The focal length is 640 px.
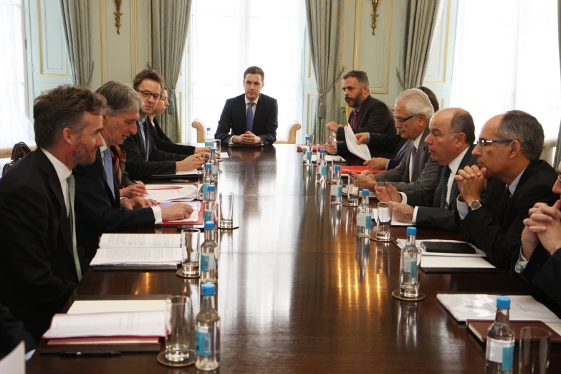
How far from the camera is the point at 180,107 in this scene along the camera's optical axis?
8.70 metres

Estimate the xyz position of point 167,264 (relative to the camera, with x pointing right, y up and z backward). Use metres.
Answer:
(-0.41, -0.28, -2.28)

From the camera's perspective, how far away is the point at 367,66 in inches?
347

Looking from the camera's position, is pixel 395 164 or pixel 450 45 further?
pixel 450 45

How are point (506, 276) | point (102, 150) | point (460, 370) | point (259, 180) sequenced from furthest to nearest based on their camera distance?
point (259, 180)
point (102, 150)
point (506, 276)
point (460, 370)

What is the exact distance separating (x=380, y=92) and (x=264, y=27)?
1.84 m

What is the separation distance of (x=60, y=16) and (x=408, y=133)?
18.6ft

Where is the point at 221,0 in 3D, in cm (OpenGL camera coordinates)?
(-80, 255, -872)

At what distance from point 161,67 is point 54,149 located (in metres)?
6.14

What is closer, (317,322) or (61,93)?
(317,322)

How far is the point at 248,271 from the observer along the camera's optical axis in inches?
88.5

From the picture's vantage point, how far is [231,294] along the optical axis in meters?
2.00

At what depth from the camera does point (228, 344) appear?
1.61 m

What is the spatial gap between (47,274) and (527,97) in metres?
7.65

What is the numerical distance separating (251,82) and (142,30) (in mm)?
2171

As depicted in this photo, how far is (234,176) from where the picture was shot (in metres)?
4.62

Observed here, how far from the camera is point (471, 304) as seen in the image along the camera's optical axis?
6.35 ft

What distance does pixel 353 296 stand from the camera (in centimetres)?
200

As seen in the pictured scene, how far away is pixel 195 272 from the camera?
7.20 feet

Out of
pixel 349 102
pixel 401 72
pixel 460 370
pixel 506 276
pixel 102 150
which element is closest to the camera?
pixel 460 370

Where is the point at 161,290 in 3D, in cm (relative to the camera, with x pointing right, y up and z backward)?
(-38, -33, -203)

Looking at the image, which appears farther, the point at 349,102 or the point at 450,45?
the point at 450,45

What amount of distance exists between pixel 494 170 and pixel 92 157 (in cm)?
171
